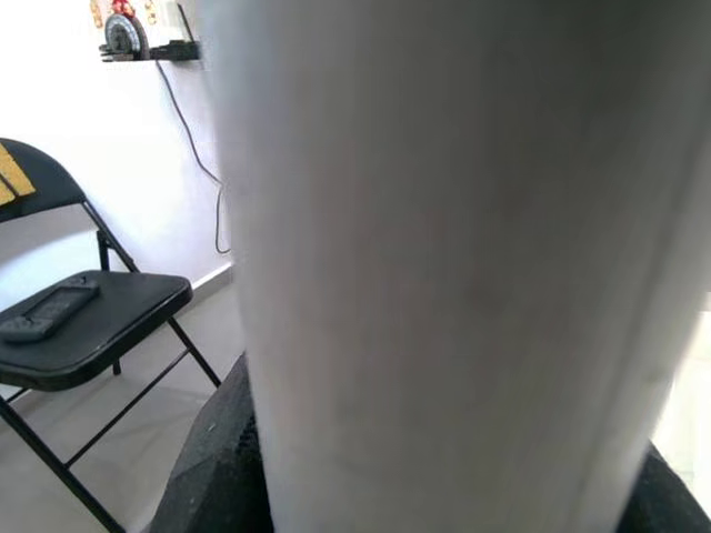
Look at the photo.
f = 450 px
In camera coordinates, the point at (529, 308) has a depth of 0.05 m.
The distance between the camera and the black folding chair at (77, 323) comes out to 0.85 m.
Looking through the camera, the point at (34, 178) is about 0.90 m away.
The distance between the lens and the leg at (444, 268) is 0.05 m.
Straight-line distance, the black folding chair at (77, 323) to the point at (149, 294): 0.14 m.
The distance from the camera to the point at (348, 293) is 0.05 m.
